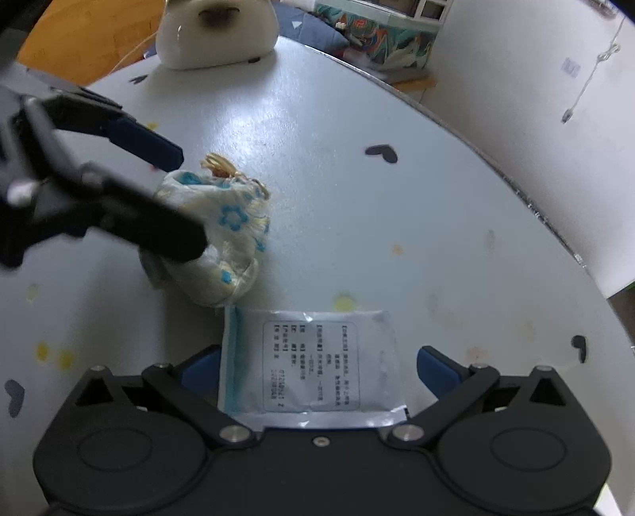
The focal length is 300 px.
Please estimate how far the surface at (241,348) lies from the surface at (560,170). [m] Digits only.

1.109

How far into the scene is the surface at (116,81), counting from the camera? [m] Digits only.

0.320

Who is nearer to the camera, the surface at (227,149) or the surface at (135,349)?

surface at (135,349)

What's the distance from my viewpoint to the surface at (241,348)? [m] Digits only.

0.175

